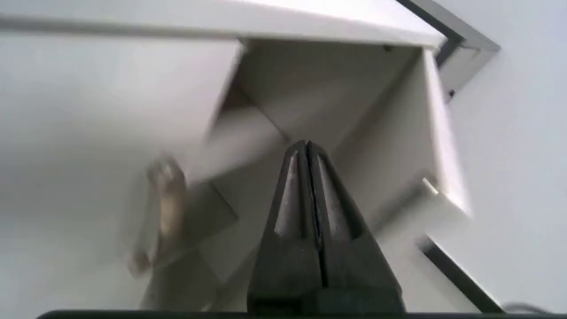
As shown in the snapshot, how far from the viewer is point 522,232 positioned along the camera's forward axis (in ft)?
2.959

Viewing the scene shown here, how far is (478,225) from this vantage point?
926mm

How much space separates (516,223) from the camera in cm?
90.5

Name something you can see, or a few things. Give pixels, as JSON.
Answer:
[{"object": "blurred handle", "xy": [164, 213]}]
